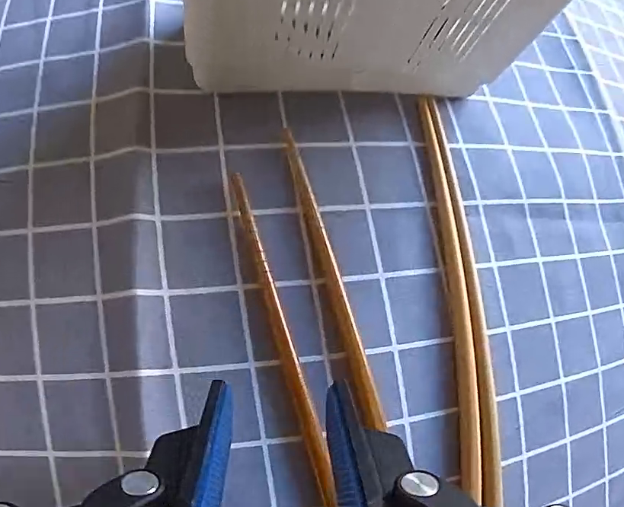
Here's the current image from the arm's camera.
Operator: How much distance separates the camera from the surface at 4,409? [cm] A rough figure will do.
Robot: ~13 cm
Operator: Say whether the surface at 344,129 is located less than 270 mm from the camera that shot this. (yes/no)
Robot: yes
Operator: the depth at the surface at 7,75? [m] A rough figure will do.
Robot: ~0.17 m
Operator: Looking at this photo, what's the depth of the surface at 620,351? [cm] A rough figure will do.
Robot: ~19 cm
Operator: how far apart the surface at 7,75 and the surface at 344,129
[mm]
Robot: ~152 mm
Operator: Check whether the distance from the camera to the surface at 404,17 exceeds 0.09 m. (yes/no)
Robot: yes
